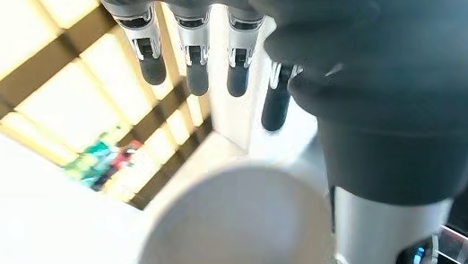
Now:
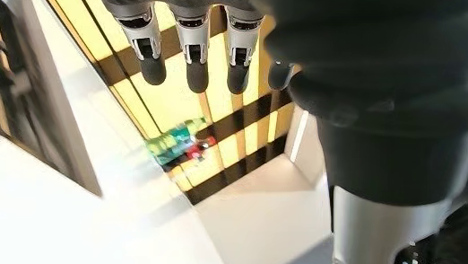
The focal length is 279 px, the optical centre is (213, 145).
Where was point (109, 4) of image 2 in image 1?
on the gripper
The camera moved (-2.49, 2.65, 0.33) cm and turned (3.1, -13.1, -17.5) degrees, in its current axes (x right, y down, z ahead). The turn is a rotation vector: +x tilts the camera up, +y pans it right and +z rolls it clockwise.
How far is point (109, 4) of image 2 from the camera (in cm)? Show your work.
Match in image 1: it moves with the camera, so can't triangulate
Depth ≈ 9.3 cm
